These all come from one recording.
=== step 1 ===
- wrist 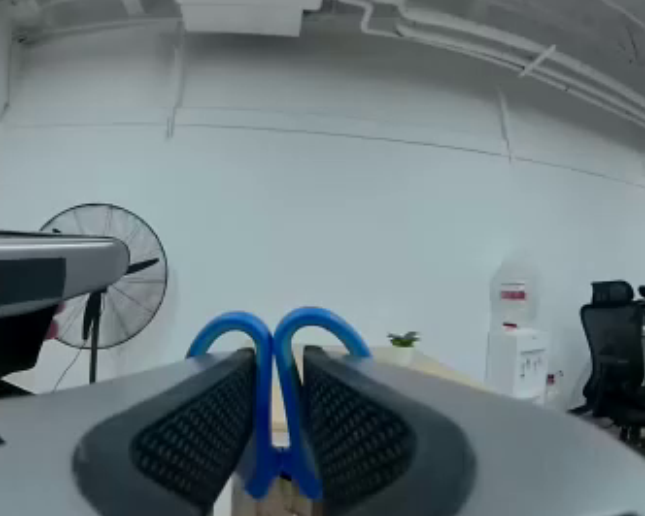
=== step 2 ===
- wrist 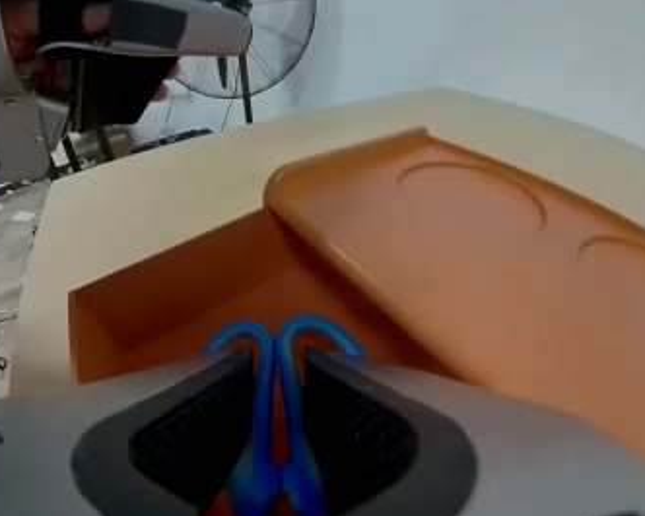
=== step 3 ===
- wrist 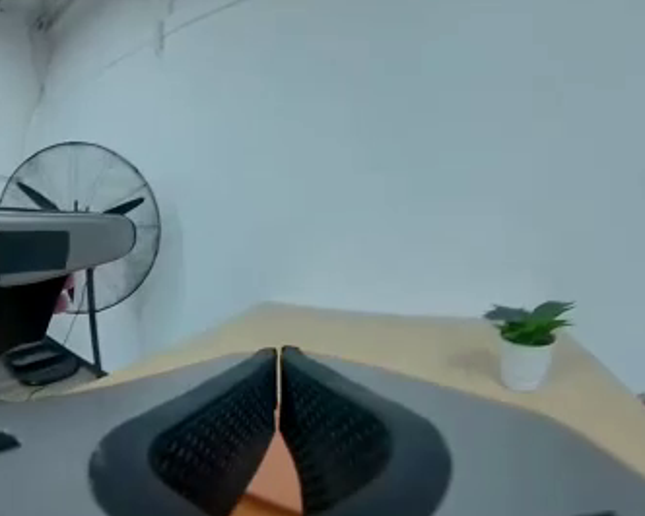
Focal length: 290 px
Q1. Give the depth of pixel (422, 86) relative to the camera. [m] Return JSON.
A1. {"result_m": 0.82}

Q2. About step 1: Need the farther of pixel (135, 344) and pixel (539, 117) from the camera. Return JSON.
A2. {"result": "pixel (539, 117)"}

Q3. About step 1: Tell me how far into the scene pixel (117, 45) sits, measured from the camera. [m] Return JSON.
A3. {"result_m": 1.55}

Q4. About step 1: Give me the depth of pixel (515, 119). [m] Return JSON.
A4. {"result_m": 2.01}

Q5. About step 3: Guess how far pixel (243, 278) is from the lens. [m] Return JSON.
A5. {"result_m": 1.11}

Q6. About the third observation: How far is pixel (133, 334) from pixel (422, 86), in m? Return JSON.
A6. {"result_m": 1.71}

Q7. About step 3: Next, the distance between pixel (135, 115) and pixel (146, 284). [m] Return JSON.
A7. {"result_m": 0.88}

